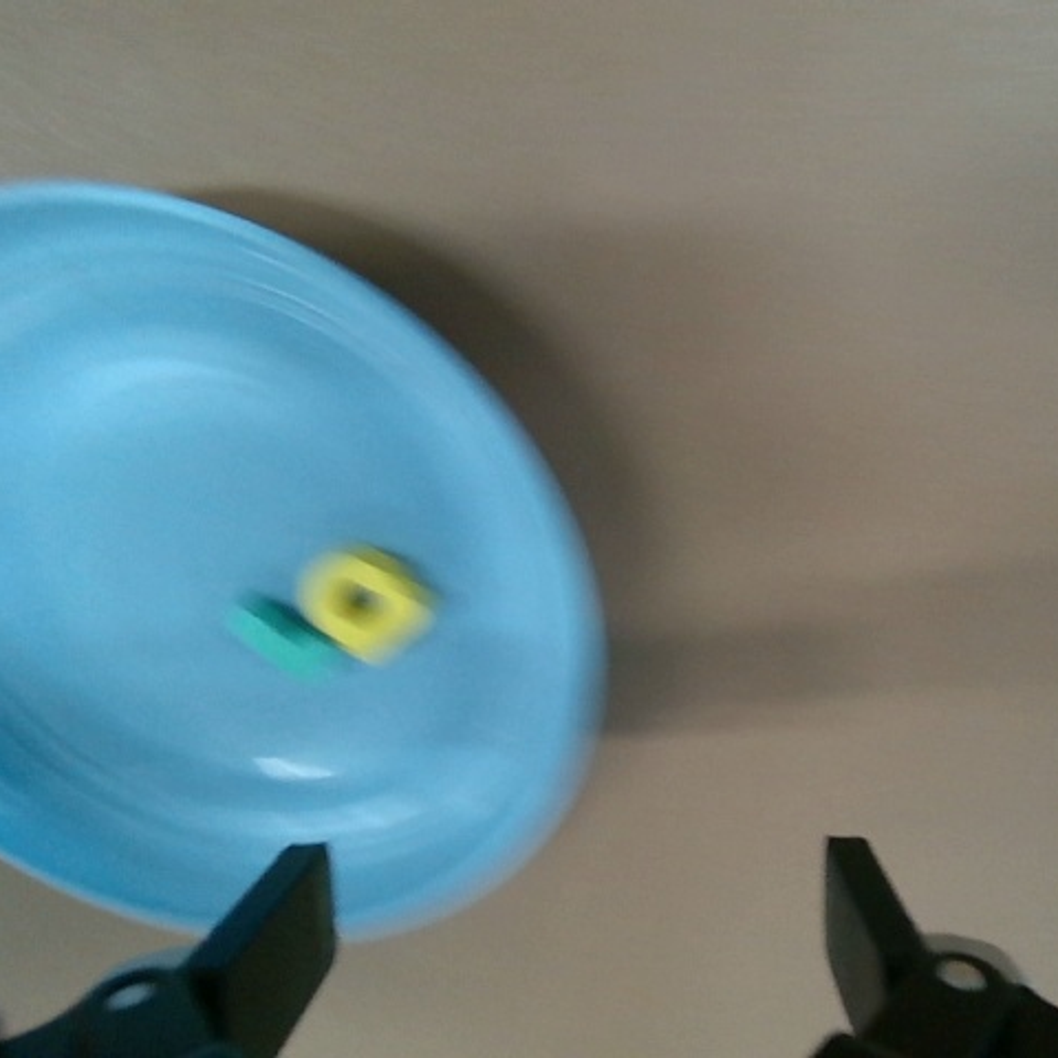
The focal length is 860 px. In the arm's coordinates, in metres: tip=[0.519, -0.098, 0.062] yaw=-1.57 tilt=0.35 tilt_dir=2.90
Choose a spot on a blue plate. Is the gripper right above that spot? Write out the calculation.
Blue plate: pixel (177, 408)
Where the gripper would land: (620, 666)
Error right in the picture: about -0.103 m
Error up in the picture: about 0.071 m
Picture right, in the arm's axes = (cos(yaw), sin(yaw)) = (cos(-1.57), sin(-1.57)) = (0.001, -1.000)
Picture up, in the arm's axes = (-sin(yaw), cos(yaw)) = (1.000, 0.001)
Move = error right * picture right + error up * picture up = -0.103 * (0.001, -1.000) + 0.071 * (1.000, 0.001) = (0.071, 0.103) m
Goal = tip + move = (0.519, -0.098) + (0.071, 0.103) = (0.590, 0.005) m
Distance to move = sqrt(0.071^2 + 0.103^2) = 0.125 m
Lined up (within 0.02 m)? 0.125 >= 0.02, so no
